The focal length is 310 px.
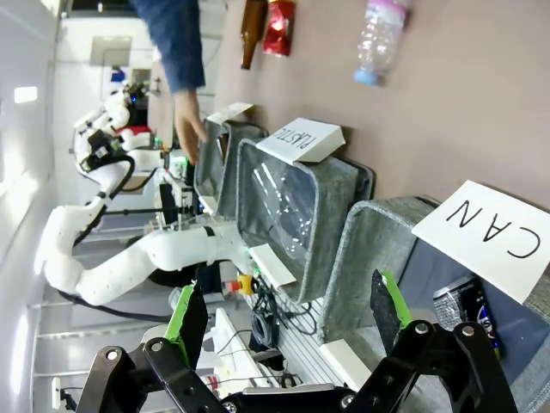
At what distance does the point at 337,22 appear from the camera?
43.2cm

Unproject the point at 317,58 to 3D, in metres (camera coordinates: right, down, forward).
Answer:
(0.082, -0.271, 0.492)

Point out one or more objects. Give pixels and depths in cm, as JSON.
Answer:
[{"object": "basket", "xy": [361, 250], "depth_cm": 34.7}, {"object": "dark can", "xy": [469, 315], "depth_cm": 26.8}]

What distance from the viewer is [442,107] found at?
30.0 cm

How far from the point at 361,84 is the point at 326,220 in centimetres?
20.7

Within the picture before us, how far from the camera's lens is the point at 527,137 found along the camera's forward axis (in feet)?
0.683

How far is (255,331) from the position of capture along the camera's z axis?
93.3cm

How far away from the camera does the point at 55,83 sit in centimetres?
377.7

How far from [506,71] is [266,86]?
1.748 feet

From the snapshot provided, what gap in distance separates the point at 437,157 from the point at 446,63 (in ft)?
0.356

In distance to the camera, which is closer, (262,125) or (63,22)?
(262,125)

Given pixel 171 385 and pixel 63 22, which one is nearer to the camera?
pixel 171 385

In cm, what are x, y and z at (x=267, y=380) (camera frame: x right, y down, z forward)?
(-0.7, 46.4, 80.4)

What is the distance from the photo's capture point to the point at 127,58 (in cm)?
400.2

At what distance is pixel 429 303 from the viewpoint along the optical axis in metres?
0.334

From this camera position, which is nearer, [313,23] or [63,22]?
[313,23]

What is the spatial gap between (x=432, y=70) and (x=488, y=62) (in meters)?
0.077

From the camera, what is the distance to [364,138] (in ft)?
1.390
